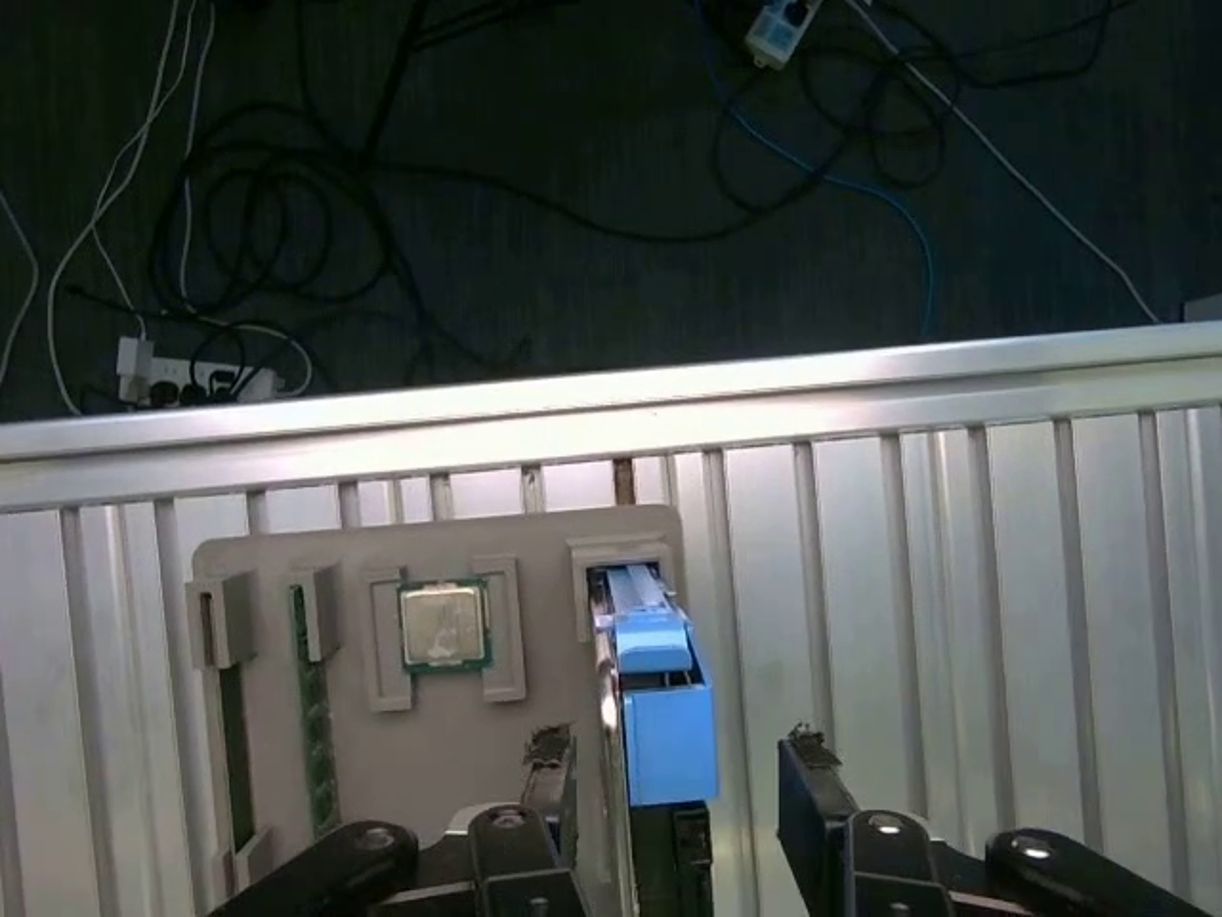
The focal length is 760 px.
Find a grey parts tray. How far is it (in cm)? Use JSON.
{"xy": [329, 736], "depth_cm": 31.3}
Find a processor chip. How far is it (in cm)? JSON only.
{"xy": [443, 616], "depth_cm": 30.5}
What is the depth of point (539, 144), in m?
1.13
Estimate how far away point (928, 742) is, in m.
0.33
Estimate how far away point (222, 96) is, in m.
1.12
